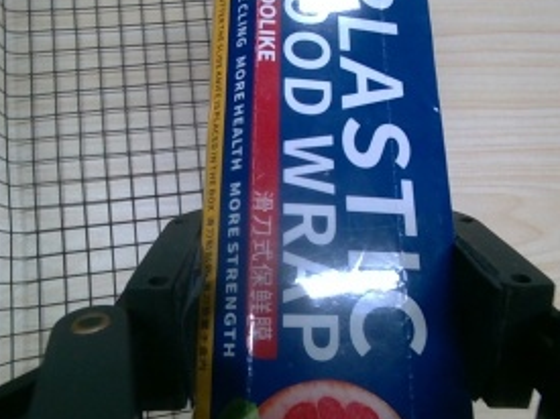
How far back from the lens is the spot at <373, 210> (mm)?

88 millimetres.

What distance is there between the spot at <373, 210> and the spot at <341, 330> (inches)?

1.0 inches.

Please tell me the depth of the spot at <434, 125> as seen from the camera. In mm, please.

97 millimetres.

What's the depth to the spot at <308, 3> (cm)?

10.4 centimetres.

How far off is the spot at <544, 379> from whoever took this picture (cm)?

7.2 centimetres.

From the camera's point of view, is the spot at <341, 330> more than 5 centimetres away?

Yes.

